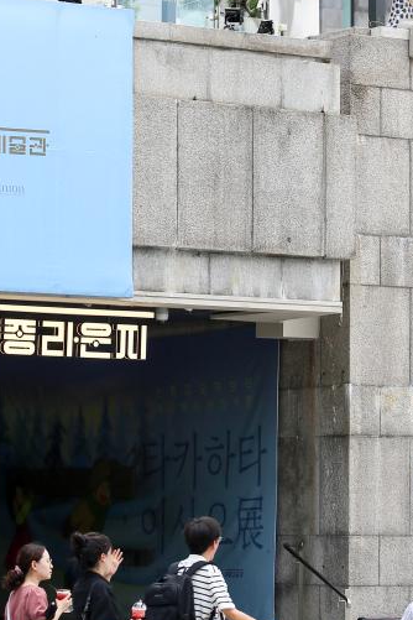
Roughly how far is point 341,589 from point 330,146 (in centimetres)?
413

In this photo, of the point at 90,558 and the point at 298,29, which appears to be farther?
the point at 298,29

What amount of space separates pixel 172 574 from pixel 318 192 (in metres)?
7.51

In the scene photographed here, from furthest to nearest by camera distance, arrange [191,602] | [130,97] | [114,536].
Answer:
[114,536], [130,97], [191,602]

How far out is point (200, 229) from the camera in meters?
18.6

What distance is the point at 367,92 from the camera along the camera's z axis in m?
19.8

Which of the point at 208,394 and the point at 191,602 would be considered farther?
the point at 208,394

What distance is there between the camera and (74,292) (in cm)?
1799

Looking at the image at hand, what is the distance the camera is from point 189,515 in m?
21.9

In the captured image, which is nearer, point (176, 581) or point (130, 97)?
point (176, 581)

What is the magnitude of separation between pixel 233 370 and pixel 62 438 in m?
4.13

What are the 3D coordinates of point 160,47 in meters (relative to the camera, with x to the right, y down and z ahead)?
(-0.42, -2.37, 18.67)

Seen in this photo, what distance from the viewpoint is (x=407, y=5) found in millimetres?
22889

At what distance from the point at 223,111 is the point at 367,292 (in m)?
2.25

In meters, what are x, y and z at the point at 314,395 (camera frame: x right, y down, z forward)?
(1.03, 0.81, 19.83)

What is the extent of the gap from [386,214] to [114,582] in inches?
229

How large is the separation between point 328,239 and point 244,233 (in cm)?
92

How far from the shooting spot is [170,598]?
483 inches

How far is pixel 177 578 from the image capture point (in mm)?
12328

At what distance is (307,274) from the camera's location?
19.2m

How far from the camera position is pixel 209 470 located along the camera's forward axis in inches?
845

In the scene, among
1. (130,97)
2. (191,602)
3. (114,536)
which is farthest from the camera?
(114,536)

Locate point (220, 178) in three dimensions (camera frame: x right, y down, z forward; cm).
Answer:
(13, -119, 1878)
